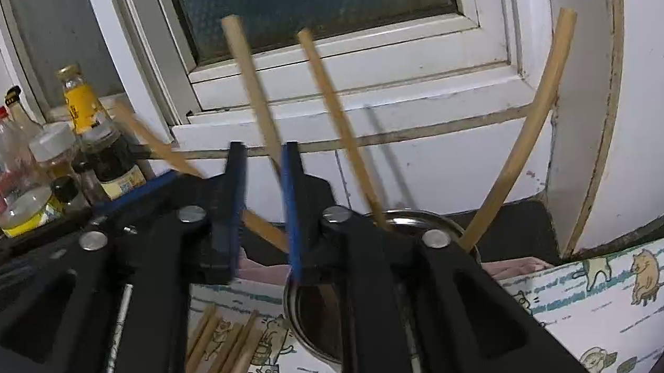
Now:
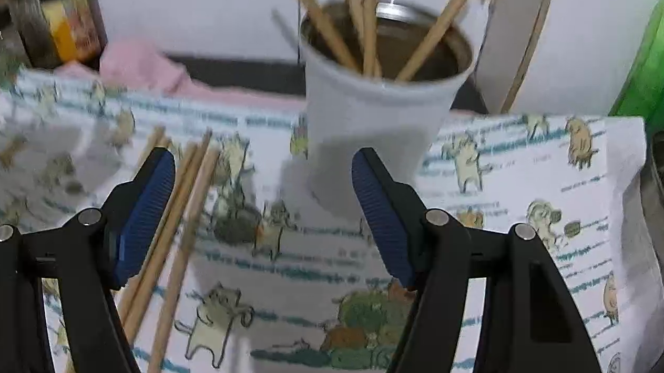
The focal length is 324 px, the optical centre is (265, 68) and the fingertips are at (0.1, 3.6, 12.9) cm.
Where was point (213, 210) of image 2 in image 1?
out of view
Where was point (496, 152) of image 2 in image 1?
[551, 309]
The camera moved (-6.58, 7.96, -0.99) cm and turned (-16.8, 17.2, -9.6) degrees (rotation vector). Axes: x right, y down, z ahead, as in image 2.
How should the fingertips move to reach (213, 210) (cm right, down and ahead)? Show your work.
Match in image 1: out of view, so can't triangulate
Depth by eye ~ 21.3 cm
Right of the camera ~ -3.7 cm
Down from the camera ~ 10.1 cm
From the fingertips = (right, down, depth) - fingertips = (-3.7, 10.1, 21.3) - (0.1, 3.6, 12.9) = (-3.8, 6.5, 8.4) cm
Would the fingertips close on that exact spot? no
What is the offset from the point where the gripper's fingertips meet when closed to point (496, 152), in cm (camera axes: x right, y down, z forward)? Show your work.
Match in image 1: (551, 309)
Lens distortion: too large to triangulate
Depth by eye ~ 21.1 cm
Right of the camera ~ 19.1 cm
Down from the camera ~ 6.9 cm
From the fingertips = (right, down, depth) - fingertips = (19.1, 6.9, 21.1) - (0.1, 3.6, 12.9) = (19.0, 3.3, 8.2) cm
Would the fingertips close on that exact spot? no
